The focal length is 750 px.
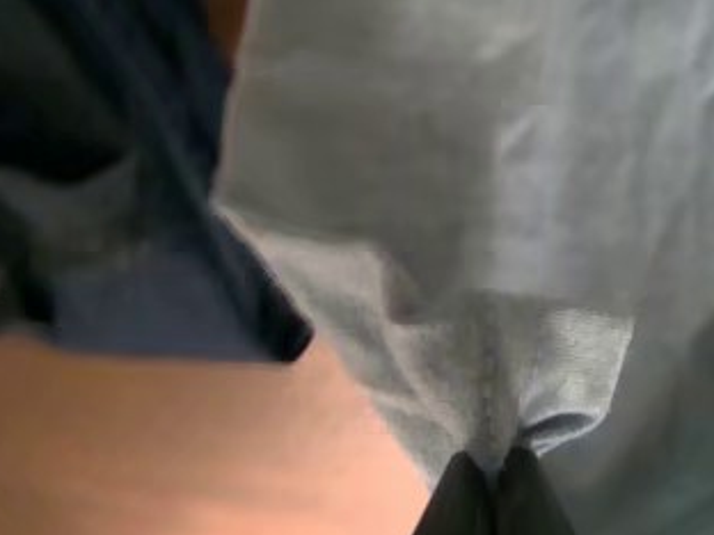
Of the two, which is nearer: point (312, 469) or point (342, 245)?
point (342, 245)

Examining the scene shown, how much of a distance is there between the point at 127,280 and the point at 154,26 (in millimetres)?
79

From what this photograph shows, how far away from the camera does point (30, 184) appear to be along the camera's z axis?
0.21m

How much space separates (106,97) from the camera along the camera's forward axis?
0.678 ft

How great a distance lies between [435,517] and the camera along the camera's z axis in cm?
7.6

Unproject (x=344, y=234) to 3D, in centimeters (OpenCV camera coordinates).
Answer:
(-0.3, -1.0, 21.8)

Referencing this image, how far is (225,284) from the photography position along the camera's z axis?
25.4cm

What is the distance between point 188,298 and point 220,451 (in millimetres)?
161

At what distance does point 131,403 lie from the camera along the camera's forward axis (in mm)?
414

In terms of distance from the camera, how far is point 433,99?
0.20m

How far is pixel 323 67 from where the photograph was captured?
0.21 m

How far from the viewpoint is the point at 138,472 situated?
0.45m

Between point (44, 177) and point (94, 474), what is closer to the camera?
point (44, 177)

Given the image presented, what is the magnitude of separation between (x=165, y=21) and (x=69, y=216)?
2.35 inches

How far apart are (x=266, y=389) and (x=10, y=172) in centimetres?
16.4

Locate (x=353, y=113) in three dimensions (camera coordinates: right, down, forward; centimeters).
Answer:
(0.0, -4.3, 21.0)

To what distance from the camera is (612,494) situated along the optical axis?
22.3cm

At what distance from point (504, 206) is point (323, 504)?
8.76 inches

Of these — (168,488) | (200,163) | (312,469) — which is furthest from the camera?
(168,488)

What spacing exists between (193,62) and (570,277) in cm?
12.6

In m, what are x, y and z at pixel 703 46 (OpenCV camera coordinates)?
(0.082, -0.053, 0.163)

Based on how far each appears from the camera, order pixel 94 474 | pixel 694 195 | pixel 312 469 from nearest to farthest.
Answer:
1. pixel 694 195
2. pixel 312 469
3. pixel 94 474

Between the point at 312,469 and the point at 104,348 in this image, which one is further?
the point at 312,469
